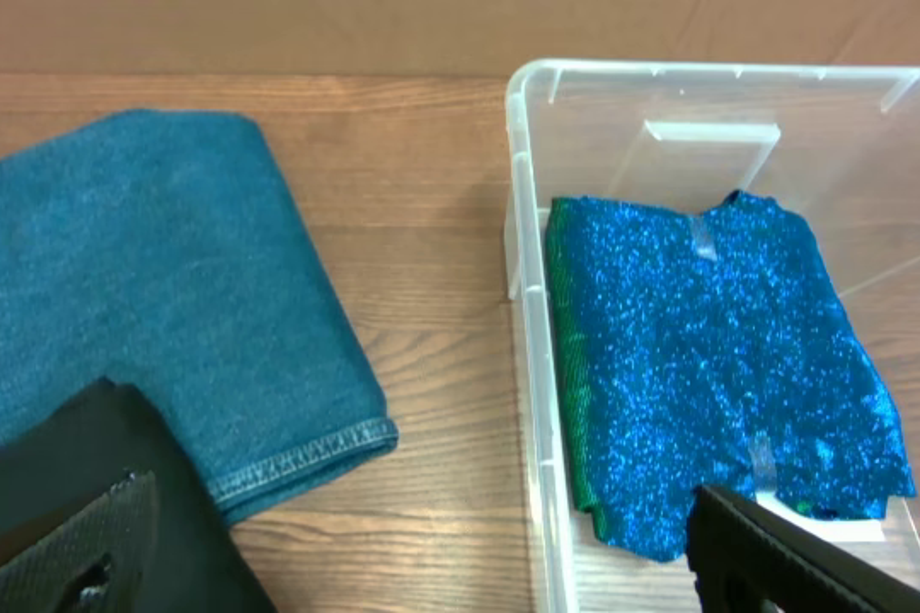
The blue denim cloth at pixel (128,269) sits 32 centimeters from the gripper's fingertips.
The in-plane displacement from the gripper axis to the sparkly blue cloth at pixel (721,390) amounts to 19 centimeters to the right and 12 centimeters down.
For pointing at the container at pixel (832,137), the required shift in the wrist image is up.
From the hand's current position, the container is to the right.
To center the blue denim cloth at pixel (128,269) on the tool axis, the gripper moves 19 centimeters to the left and 6 centimeters down.
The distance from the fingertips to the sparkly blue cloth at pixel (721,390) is 31 centimeters.
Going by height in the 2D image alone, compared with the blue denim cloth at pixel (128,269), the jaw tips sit lower.
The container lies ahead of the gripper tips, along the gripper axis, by 31 centimeters.
